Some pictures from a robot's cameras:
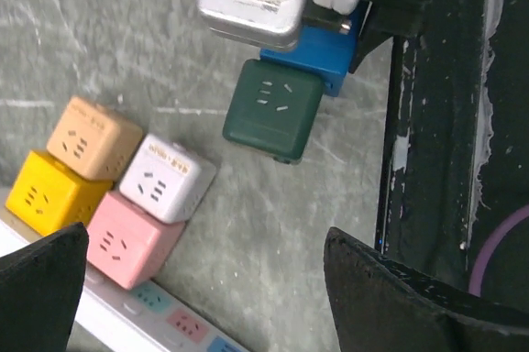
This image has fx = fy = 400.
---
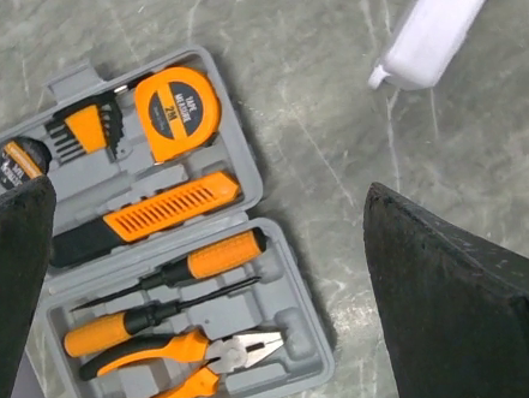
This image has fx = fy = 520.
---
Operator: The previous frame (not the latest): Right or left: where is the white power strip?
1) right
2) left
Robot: 2
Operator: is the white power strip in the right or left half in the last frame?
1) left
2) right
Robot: 2
